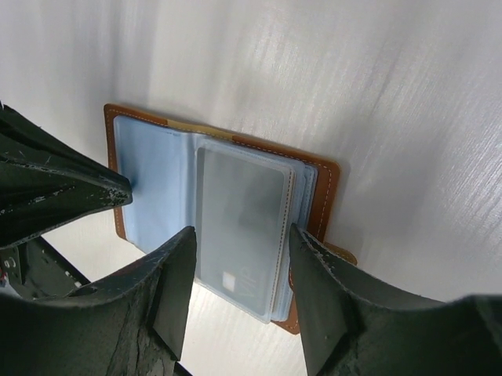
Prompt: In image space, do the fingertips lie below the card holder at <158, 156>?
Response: Yep.

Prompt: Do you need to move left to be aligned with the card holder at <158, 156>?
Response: yep

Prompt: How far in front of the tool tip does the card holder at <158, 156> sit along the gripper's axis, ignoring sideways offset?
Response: Roughly 5.3 cm ahead of the tips.

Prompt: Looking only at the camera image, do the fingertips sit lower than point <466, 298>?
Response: Nope.

